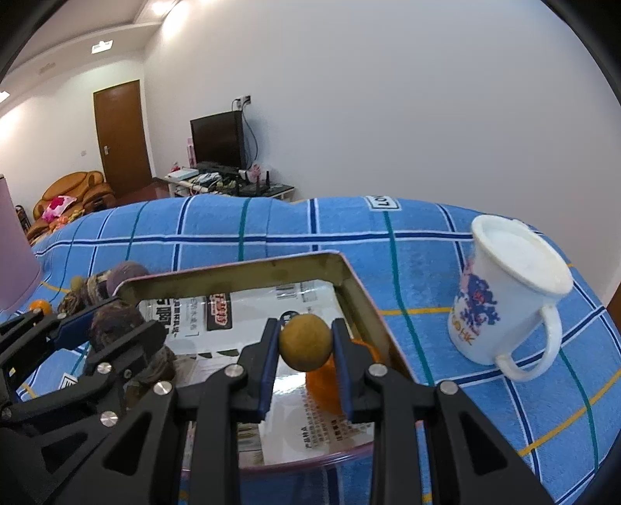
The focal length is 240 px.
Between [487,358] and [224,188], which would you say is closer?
[487,358]

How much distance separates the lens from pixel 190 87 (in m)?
1.729

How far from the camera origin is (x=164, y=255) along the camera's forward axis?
9.30 inches

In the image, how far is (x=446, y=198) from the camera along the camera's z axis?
0.886 m

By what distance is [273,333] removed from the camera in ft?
0.342

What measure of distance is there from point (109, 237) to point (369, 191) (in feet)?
3.747

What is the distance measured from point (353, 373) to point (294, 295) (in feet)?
0.439

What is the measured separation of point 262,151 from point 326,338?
167.4 cm

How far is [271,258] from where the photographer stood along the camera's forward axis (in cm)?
19.1

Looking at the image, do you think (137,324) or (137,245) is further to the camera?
(137,245)

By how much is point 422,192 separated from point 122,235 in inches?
43.26

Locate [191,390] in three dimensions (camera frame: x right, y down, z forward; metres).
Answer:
(-0.040, 0.045, 0.070)

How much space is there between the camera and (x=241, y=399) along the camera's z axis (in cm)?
6.8

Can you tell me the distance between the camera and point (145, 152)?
10.444 ft

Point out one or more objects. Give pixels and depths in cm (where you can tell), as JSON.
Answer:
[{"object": "tray", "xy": [241, 276], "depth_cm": 19.5}, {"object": "orange fruit", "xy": [326, 384], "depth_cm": 11.9}, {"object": "white mug", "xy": [509, 295]}, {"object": "dark fruit", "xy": [115, 322], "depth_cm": 9.7}]

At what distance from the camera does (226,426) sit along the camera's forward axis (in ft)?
0.175

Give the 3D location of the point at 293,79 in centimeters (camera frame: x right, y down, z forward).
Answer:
(-5.9, -109.1, 107.2)

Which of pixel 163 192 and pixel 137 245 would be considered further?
pixel 163 192
